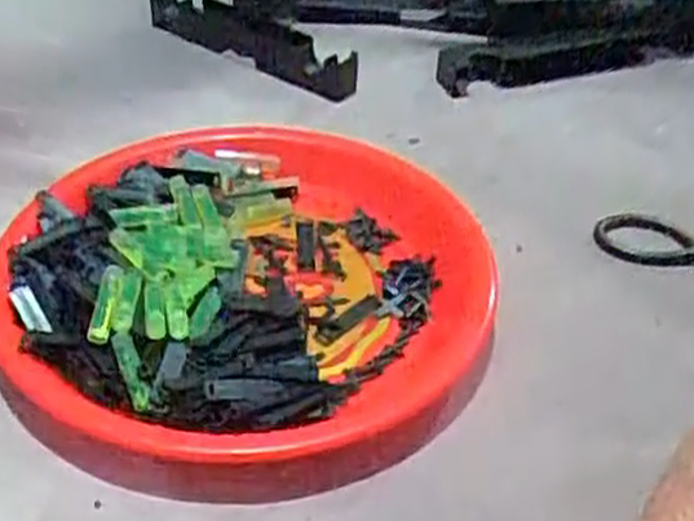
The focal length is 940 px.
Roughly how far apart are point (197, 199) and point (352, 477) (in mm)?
199

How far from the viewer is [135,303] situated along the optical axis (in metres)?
0.449

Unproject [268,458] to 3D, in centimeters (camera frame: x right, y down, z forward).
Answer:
(-3.4, 8.5, 40.0)

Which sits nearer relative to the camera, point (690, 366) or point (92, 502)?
point (92, 502)

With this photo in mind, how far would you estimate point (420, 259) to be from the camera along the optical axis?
1.740ft

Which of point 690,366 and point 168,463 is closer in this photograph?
point 168,463

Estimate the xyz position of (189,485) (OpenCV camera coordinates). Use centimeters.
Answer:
(-6.8, 9.7, 39.9)

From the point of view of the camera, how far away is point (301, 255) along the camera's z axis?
21.21 inches

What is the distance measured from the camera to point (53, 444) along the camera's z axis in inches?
16.26

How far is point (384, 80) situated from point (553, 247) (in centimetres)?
20.6

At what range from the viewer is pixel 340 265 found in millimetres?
528

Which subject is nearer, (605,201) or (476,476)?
(476,476)

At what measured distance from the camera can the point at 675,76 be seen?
73.3 cm

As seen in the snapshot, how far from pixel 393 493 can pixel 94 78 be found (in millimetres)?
408

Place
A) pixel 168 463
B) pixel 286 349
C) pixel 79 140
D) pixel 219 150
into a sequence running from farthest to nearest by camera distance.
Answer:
pixel 79 140 → pixel 219 150 → pixel 286 349 → pixel 168 463

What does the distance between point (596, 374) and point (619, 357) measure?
18mm

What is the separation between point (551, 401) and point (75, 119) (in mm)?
401

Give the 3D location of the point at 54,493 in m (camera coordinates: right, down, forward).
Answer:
(-0.130, 0.103, 0.403)

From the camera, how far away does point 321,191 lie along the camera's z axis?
1.886 ft

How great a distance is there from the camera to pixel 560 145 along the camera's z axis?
2.150 ft

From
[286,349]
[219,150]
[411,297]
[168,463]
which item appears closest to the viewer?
[168,463]

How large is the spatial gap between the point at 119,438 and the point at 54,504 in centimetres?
4.1

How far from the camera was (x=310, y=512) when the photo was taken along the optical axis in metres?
0.405
